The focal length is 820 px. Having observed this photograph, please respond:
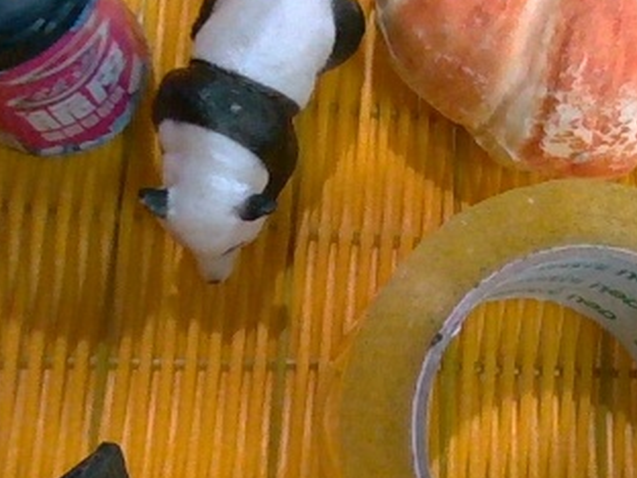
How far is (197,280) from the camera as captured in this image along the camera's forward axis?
8.39 inches

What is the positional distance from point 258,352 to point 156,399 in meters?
0.03

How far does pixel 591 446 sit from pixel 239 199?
114 mm

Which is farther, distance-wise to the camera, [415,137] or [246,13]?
[415,137]

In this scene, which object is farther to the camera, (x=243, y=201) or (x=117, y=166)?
(x=117, y=166)

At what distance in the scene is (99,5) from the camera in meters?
0.17

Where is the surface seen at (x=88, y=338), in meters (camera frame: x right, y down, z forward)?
(-0.057, 0.025, 0.206)

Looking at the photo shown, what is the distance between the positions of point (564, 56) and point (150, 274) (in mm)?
114

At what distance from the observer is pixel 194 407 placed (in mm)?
206

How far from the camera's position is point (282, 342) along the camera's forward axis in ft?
0.69

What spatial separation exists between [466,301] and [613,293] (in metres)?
0.05

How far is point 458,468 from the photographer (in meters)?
0.21

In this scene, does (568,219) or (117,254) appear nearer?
(568,219)

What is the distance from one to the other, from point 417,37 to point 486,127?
0.091 ft

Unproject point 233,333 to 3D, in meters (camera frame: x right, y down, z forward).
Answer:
(-0.022, 0.025, 0.212)

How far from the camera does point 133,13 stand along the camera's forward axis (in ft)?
0.73

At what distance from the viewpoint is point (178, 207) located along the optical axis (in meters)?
0.18

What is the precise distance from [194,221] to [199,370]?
48 millimetres

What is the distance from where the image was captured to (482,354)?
0.708 ft

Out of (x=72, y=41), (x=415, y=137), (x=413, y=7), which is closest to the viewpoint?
(x=72, y=41)

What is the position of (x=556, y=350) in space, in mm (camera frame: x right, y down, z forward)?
(65, 30, 218)

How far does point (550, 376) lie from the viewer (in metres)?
0.21

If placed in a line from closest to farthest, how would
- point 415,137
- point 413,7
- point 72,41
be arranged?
1. point 72,41
2. point 413,7
3. point 415,137
